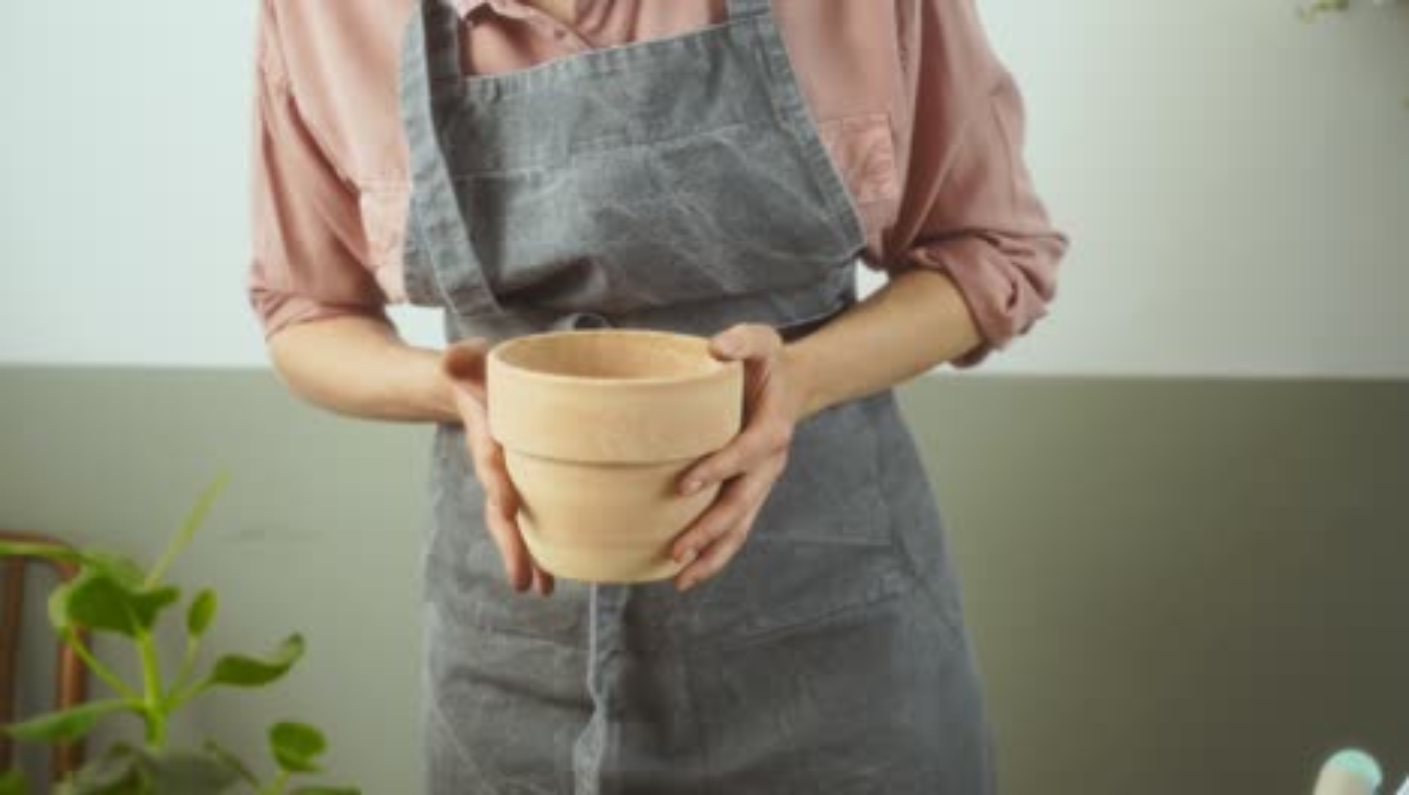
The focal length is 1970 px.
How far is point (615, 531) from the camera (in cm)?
119.2
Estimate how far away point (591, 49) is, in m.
1.431
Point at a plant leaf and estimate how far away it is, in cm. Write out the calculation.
Pixel: (188, 528)
Opposite edges: (149, 585), (227, 474)
Apparent size = √((227 − 149)² + (585 − 474)²) = 136 px
Physical size ≈ 9.4 cm
Depth = focal length × physical size ÷ apparent size = 1970 × 9.4 ÷ 136 = 136.2 cm
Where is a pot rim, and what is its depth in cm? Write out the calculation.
Pixel: (618, 380)
Opposite edges: (489, 353), (742, 365)
Apparent size = √((742 − 489)² + (365 − 353)²) = 253 px
Physical size ≈ 15.1 cm
Depth = focal length × physical size ÷ apparent size = 1970 × 15.1 ÷ 253 = 117.6 cm
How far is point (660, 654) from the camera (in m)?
1.521
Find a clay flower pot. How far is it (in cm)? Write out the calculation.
Pixel: (609, 444)
Opposite edges: (585, 579), (627, 329)
Apparent size = √((627 − 585)² + (579 − 329)²) = 254 px
Physical size ≈ 15.1 cm
Depth = focal length × physical size ÷ apparent size = 1970 × 15.1 ÷ 254 = 117.1 cm
